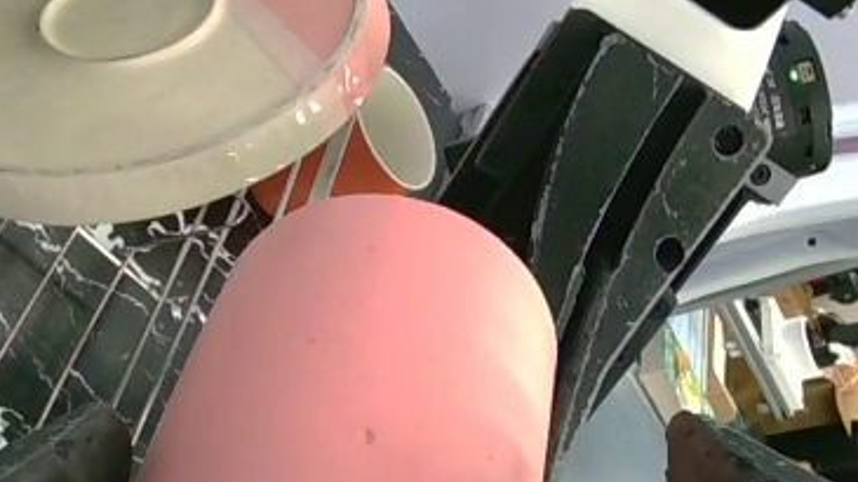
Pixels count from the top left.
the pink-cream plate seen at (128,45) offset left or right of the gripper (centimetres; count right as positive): -10.6
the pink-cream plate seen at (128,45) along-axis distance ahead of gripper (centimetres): 21.2
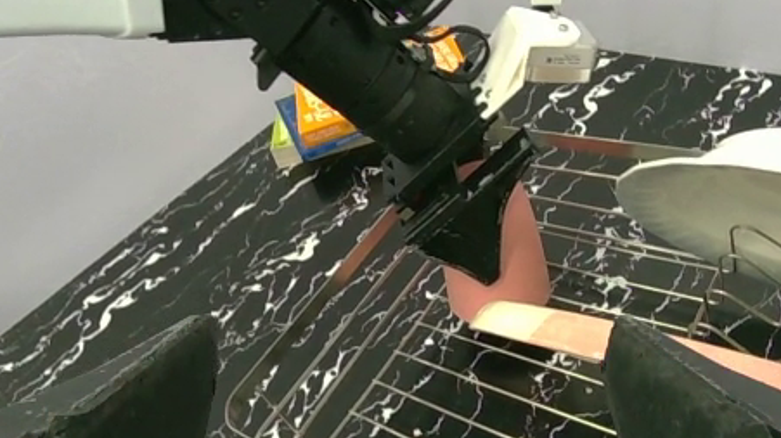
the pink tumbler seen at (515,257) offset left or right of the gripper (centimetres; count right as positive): 7.5
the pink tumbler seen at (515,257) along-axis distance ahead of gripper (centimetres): 21.7
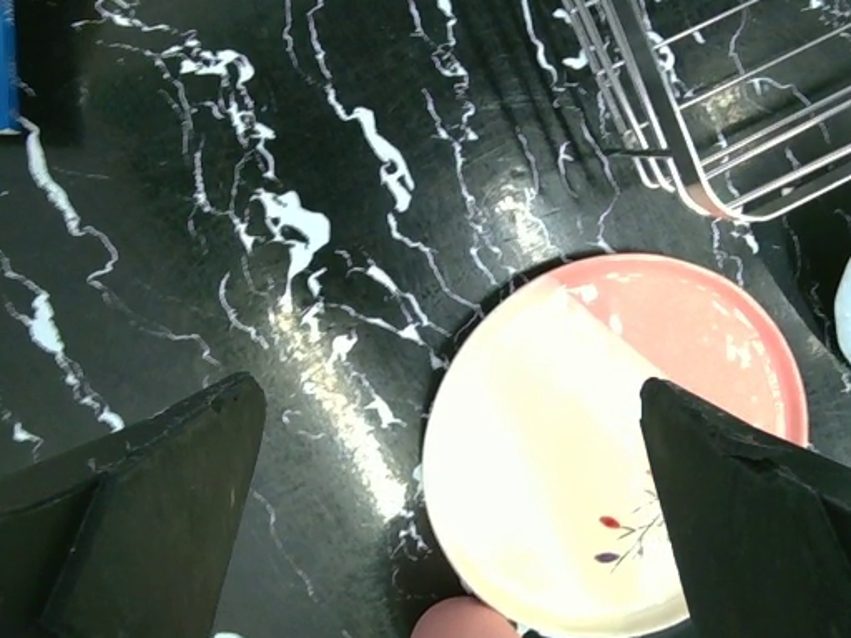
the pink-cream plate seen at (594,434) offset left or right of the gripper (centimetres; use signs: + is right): 7.0
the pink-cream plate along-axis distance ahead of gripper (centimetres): 8.7
